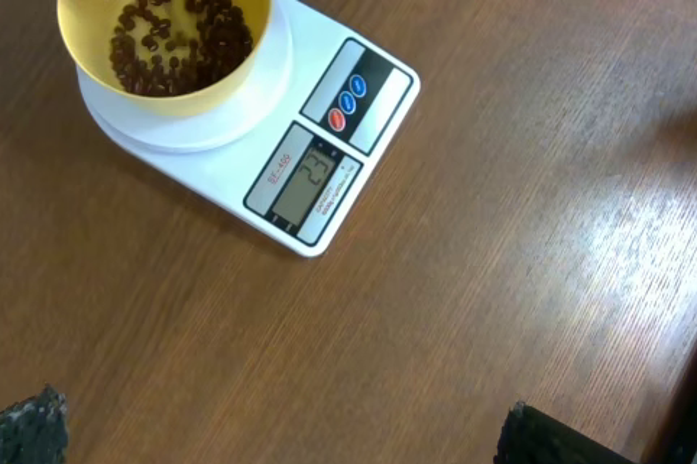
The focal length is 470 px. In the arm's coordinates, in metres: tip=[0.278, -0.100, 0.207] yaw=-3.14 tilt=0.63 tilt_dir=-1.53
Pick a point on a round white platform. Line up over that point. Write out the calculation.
Round white platform: pixel (207, 130)
Spot straight below the gripper: (296, 369)
Error right in the image ≈ -0.057 m
Error up in the image ≈ 0.150 m
Image right, in the arm's axes = (cos(yaw), sin(yaw)) = (cos(-3.14), sin(-3.14)) = (-1.000, -0.002)
Image up, in the arm's axes = (-sin(yaw), cos(yaw)) = (0.002, -1.000)
Move = error right × image right + error up × image up = -0.057 × (-1.000, -0.002) + 0.150 × (0.002, -1.000) = (0.057, -0.150) m
Goal = tip + move = (0.278, -0.100) + (0.057, -0.150) = (0.335, -0.250) m
Distance to move = √(0.057² + (-0.150)²) = 0.160 m
Lined up already (within 0.02 m)? 0.160 ≥ 0.02, so no
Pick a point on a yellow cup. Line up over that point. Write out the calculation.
Yellow cup: pixel (81, 35)
Spot straight below the gripper: (296, 369)
Error right in the image ≈ -0.124 m
Error up in the image ≈ 0.189 m
Image right, in the arm's axes = (cos(yaw), sin(yaw)) = (cos(-3.14), sin(-3.14)) = (-1.000, -0.002)
Image up, in the arm's axes = (-sin(yaw), cos(yaw)) = (0.002, -1.000)
Move = error right × image right + error up × image up = -0.124 × (-1.000, -0.002) + 0.189 × (0.002, -1.000) = (0.124, -0.189) m
Goal = tip + move = (0.278, -0.100) + (0.124, -0.189) = (0.402, -0.289) m
Distance to move = √(0.124² + (-0.189)²) = 0.226 m
Lined up already (within 0.02 m)? 0.226 ≥ 0.02, so no
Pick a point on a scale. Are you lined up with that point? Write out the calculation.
Scale: pixel (278, 153)
Spot straight below the gripper: (296, 369)
Error right in the image ≈ -0.013 m
Error up in the image ≈ 0.140 m
Image right, in the arm's axes = (cos(yaw), sin(yaw)) = (cos(-3.14), sin(-3.14)) = (-1.000, -0.002)
Image up, in the arm's axes = (-sin(yaw), cos(yaw)) = (0.002, -1.000)
Move = error right × image right + error up × image up = -0.013 × (-1.000, -0.002) + 0.140 × (0.002, -1.000) = (0.013, -0.140) m
Goal = tip + move = (0.278, -0.100) + (0.013, -0.140) = (0.291, -0.240) m
Distance to move = √(0.013² + (-0.140)²) = 0.141 m
Lined up (within 0.02 m)? 0.141 ≥ 0.02, so no
